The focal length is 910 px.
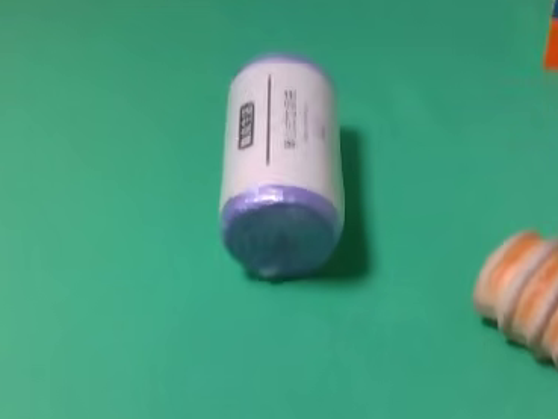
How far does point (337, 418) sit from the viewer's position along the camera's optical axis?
43.5 cm

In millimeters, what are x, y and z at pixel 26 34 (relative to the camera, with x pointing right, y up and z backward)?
(-172, 119, -641)

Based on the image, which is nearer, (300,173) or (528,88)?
(300,173)

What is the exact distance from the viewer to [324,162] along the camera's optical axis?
47.6cm

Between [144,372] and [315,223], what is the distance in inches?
4.46

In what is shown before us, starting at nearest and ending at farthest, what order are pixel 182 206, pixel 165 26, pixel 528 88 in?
1. pixel 182 206
2. pixel 528 88
3. pixel 165 26

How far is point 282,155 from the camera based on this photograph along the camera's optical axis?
469 mm

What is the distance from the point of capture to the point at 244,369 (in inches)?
17.96

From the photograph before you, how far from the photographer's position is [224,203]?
46.7 centimetres

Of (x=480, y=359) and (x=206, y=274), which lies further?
(x=206, y=274)

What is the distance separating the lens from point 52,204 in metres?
0.537

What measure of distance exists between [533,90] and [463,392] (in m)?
0.230

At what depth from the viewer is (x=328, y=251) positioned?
47.7cm

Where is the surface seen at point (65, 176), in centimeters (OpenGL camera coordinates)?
(-12.6, 2.0, -55.1)

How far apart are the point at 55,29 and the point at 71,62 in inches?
1.52

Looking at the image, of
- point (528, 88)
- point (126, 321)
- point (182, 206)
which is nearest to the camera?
point (126, 321)

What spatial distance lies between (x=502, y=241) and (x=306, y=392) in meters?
0.144

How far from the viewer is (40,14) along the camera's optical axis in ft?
2.148

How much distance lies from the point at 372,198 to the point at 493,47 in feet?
0.522

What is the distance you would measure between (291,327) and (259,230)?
0.175 ft

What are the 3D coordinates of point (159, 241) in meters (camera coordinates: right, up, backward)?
(-0.067, -0.018, -0.515)

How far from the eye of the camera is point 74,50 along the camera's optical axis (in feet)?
2.058
